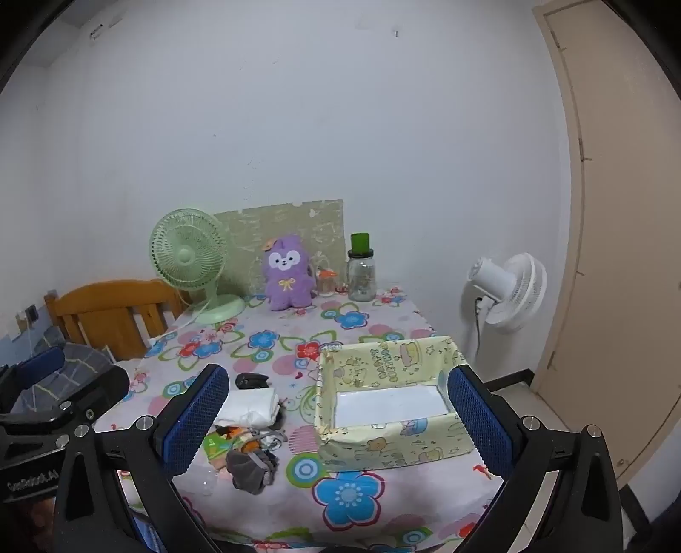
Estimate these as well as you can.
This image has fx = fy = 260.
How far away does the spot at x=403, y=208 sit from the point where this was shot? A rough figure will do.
79 cm
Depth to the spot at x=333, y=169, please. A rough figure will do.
73 cm
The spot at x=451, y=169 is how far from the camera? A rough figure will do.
76 cm
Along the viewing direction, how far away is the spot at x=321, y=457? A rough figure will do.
25 cm
